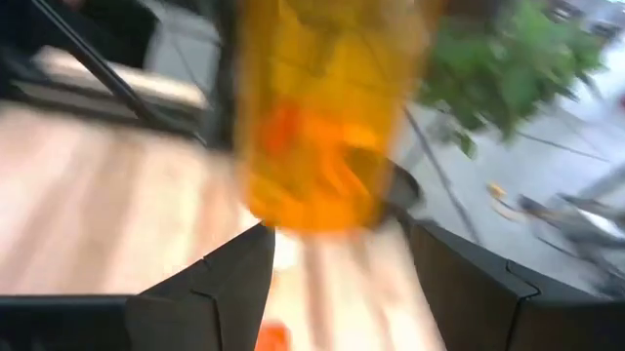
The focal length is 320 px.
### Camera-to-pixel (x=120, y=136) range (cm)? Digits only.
54.7

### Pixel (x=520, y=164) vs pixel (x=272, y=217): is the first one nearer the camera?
No

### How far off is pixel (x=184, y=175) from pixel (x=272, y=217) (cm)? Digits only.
48.9

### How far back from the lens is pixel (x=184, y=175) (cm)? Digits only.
53.9

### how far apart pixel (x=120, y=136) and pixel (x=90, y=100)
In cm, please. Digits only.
8.2

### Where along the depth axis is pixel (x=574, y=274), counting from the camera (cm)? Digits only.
222.1

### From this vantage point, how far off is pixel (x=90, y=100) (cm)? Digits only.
54.9

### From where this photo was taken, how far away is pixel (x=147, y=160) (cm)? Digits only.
53.4

